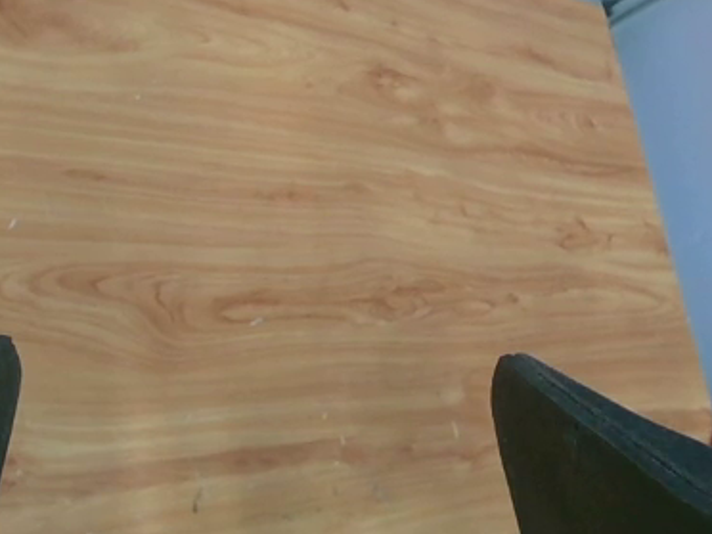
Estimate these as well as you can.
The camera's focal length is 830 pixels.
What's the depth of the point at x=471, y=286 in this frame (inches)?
26.4 in

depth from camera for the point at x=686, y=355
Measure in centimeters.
84.6 cm

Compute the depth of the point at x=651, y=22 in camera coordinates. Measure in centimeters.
97.7 cm

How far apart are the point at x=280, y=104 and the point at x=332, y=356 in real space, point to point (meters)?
0.185 m

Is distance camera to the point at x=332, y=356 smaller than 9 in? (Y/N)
N

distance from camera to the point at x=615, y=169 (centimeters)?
86.4 cm

